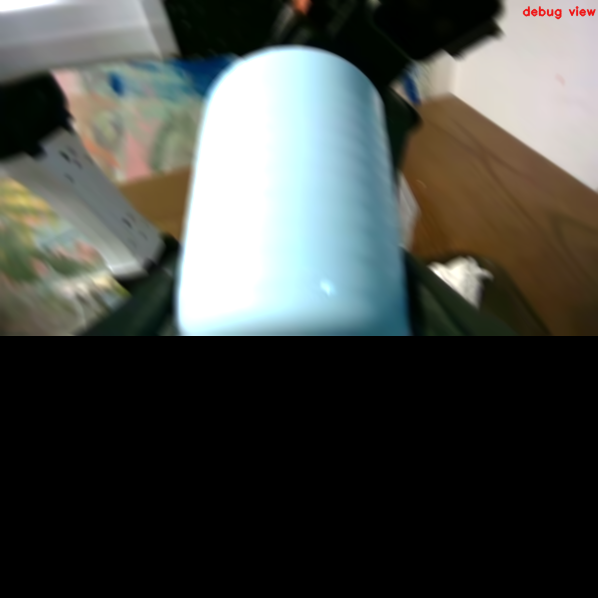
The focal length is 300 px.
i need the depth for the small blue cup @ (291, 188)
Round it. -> 0.07 m
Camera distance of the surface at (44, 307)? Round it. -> 1.34 m
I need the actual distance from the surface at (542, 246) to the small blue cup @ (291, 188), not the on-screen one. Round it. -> 0.59 m
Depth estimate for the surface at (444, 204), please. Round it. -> 0.60 m
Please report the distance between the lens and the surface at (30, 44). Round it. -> 0.21 m
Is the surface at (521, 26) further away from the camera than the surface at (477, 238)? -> yes
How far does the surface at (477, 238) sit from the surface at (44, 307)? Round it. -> 1.73 m
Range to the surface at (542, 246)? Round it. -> 0.48 m
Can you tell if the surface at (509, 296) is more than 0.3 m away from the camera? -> yes
